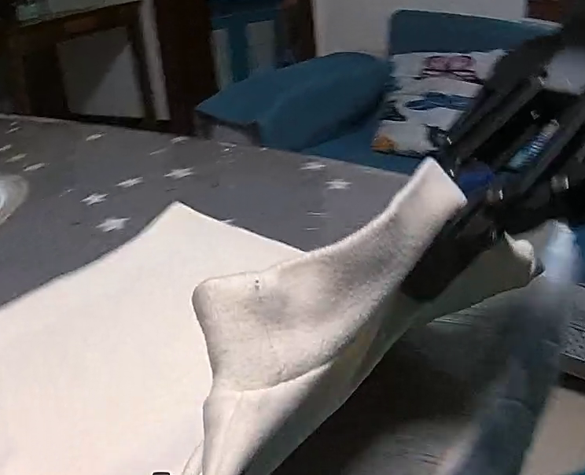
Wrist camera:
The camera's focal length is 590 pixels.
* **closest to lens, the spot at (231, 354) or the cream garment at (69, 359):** spot at (231, 354)
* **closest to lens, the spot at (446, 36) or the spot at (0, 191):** spot at (0, 191)
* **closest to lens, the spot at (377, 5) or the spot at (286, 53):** spot at (377, 5)
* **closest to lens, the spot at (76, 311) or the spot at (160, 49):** spot at (76, 311)
